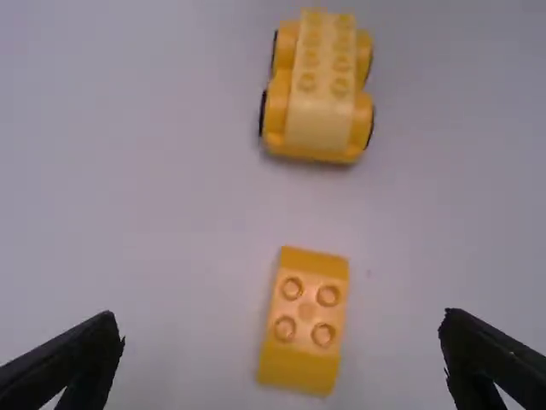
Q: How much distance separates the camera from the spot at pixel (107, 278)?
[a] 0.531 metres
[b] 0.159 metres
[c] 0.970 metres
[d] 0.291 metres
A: b
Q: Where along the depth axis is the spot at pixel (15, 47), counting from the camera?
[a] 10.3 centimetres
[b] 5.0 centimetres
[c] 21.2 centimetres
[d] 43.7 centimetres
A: c
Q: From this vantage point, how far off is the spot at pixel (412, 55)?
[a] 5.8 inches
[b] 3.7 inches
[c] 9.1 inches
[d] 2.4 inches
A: c
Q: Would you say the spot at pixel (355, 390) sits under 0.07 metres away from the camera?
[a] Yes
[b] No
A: b
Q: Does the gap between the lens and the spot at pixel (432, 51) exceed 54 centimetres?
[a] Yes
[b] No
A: b
